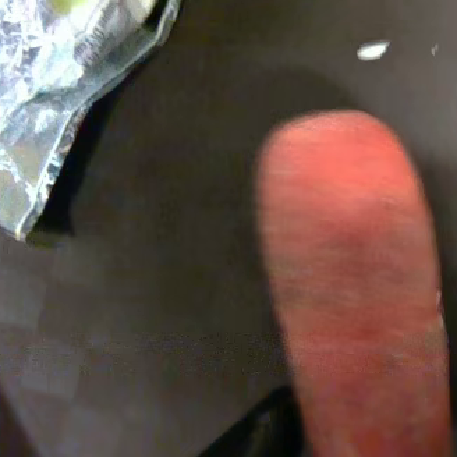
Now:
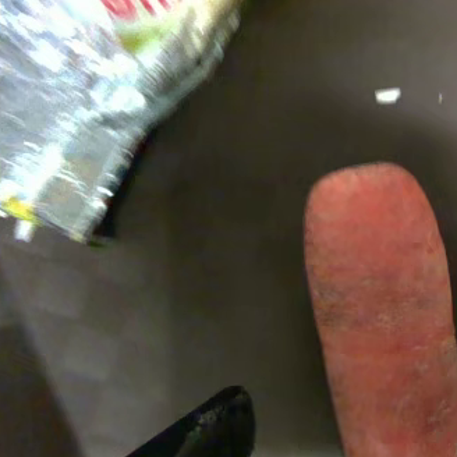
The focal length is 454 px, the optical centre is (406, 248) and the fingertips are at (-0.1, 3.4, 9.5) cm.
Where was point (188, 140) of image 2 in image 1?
[143, 115]
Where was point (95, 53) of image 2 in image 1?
[31, 24]
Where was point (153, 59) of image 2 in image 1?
[89, 20]
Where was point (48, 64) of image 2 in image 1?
out of view
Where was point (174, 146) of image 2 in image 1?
[130, 127]
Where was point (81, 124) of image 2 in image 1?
[18, 106]
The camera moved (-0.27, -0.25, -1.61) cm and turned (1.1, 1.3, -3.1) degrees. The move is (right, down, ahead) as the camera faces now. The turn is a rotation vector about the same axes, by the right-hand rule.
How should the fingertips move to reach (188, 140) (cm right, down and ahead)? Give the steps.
Same point in image 1: (143, 115)
Lens distortion: small
Corrected for the turn = (143, 115) rotated by (-1.1, -1.3, 3.1) degrees = (138, 108)
Parallax in x = 138 - 188 = -50 px
Pixels from centre = 138 - 406 = -268 px
Depth = (focal length · move right - pixels from centre · move ahead) / parallax = (454 · (-0.27) - (-268) · (-1.61)) / (-50) = (-122.58 - 431.48) / (-50) = -554.06 / (-50) = 11.1 cm
Right of the camera = (x - centre x) · depth / focal length = (188 - 406) · 11.1 / 454 = -5.3 cm
Down from the camera = (y - centre y) · depth / focal length = (140 - 248) · 11.1 / 454 = -2.6 cm
Offset = (right, down, depth) - fingertips = (-5.3, -2.6, 11.1) - (-0.1, 3.4, 9.5) = (-5.2, -6.0, 1.6) cm
Is that point where the fingertips would close? no
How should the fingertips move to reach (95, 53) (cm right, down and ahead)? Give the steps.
Same point in image 1: (31, 24)
Lens distortion: small
Corrected for the turn = (31, 24) rotated by (-1.1, -1.3, 3.1) degrees = (30, 10)
Parallax in x = 30 - 95 = -65 px
Pixels from centre = 30 - 406 = -376 px
Depth = (focal length · move right - pixels from centre · move ahead) / parallax = (454 · (-0.27) - (-376) · (-1.61)) / (-65) = (-122.58 - 605.36) / (-65) = -727.94 / (-65) = 11.2 cm
Right of the camera ≈ -7.8 cm
Down from the camera ≈ -4.9 cm
Offset = (right, down, depth) - fingertips = (-7.8, -4.9, 11.2) - (-0.1, 3.4, 9.5) = (-7.7, -8.3, 1.7) cm
Is that point where the fingertips would close? no
